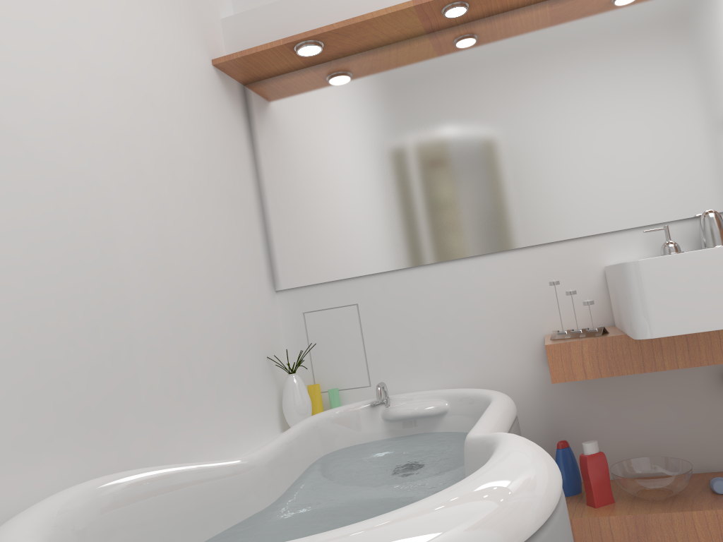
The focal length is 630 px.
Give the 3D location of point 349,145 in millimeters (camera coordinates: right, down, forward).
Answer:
(-50, -505, 2522)

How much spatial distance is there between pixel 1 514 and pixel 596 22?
2320mm

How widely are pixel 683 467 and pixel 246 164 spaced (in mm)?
1929

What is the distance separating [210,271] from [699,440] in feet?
5.84

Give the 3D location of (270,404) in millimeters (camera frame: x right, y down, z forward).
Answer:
(-346, 510, 2385)

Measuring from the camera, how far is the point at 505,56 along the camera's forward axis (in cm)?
235

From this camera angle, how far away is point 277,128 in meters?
2.61

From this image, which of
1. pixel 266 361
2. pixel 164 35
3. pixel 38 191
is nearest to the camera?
pixel 38 191

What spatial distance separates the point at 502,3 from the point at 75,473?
204cm

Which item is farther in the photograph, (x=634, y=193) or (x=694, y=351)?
(x=634, y=193)

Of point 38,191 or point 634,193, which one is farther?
point 634,193

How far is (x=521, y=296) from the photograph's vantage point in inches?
91.9

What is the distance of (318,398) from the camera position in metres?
2.51

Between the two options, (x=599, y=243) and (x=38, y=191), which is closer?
(x=38, y=191)

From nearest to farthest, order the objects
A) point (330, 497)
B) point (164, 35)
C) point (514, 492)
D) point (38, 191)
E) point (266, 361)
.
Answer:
point (514, 492), point (38, 191), point (330, 497), point (164, 35), point (266, 361)

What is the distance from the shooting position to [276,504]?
65.8 inches

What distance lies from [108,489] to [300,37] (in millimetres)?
1681

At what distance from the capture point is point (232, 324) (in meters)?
2.21

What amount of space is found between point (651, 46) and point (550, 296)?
3.12ft

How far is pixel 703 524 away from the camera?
1835mm

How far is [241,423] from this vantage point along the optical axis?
2.15m

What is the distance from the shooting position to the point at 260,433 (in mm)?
2263

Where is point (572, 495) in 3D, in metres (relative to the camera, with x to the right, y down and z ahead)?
(0.72, 0.76, 2.13)
